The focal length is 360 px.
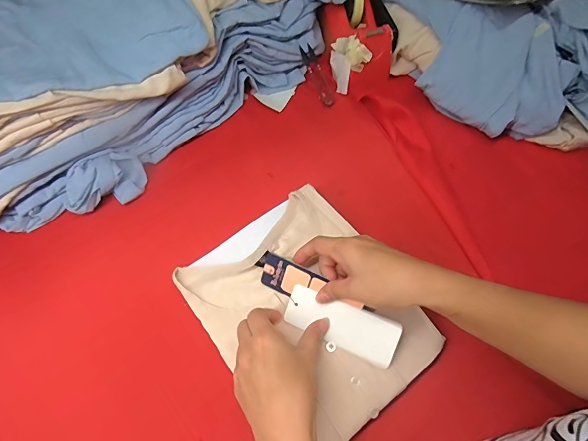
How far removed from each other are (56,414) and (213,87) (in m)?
0.459

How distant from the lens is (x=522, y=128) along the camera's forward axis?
0.512 meters

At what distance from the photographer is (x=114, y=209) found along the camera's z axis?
1.667ft

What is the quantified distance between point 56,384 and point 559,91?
2.396ft

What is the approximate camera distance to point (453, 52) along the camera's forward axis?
509 mm

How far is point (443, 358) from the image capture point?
0.398 metres

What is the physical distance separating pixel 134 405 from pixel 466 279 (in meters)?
0.396

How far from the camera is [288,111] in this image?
56.6 centimetres

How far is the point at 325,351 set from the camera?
37.9cm

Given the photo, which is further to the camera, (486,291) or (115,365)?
(115,365)

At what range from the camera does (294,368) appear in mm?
311

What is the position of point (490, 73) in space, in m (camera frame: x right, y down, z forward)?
(0.274, -0.205, 0.503)

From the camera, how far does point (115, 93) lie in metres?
0.439

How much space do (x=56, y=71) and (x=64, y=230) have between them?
0.661 feet

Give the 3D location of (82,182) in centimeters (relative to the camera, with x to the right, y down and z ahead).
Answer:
(-28.3, -5.1, 48.2)

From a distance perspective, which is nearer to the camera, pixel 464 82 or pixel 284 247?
pixel 284 247

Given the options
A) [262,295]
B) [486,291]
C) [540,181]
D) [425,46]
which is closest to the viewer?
[486,291]

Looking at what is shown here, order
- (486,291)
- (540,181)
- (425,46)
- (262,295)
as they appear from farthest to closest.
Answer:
(425,46)
(540,181)
(262,295)
(486,291)

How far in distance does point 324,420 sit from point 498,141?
443 mm

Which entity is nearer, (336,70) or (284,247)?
(284,247)

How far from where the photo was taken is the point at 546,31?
1.636 ft

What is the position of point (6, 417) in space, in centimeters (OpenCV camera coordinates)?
(-31.8, 21.8, 39.8)

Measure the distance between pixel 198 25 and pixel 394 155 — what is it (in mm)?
313
